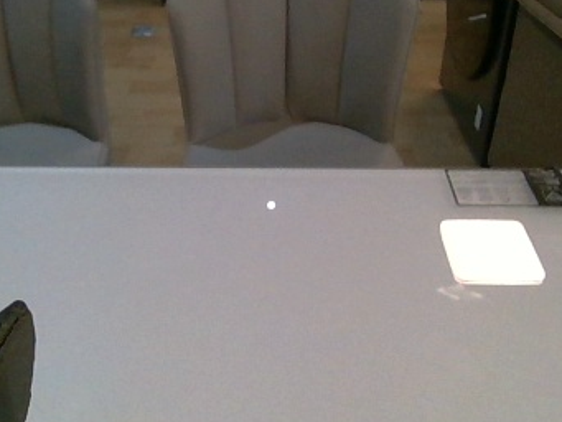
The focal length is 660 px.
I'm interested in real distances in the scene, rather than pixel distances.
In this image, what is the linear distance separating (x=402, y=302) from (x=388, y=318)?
0.029 meters

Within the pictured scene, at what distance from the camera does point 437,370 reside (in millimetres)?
567

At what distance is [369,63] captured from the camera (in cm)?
117.2

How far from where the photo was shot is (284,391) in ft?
1.786

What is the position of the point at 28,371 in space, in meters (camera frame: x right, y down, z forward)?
(-0.038, 0.024, 0.098)

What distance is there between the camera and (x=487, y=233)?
2.385 feet

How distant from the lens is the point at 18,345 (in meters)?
0.092

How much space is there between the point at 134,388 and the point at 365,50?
0.809 metres

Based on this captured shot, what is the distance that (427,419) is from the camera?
524mm

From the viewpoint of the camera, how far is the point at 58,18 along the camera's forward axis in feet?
3.752

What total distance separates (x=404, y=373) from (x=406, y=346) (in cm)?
3.1

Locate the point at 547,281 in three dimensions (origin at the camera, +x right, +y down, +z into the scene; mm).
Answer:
(264, 69, 665)

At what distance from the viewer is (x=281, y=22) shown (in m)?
1.188

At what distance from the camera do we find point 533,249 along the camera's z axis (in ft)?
2.308

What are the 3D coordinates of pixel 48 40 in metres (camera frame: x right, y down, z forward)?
(-0.430, -0.315, 1.180)

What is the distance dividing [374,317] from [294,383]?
4.40 inches
